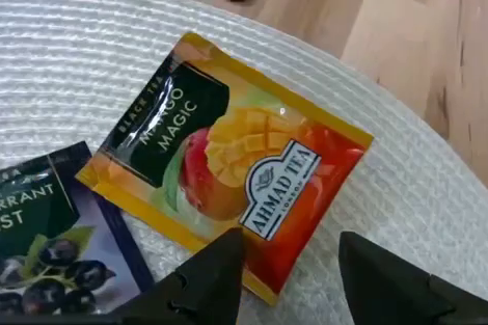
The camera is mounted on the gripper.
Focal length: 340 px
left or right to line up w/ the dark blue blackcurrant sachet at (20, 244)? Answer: Left
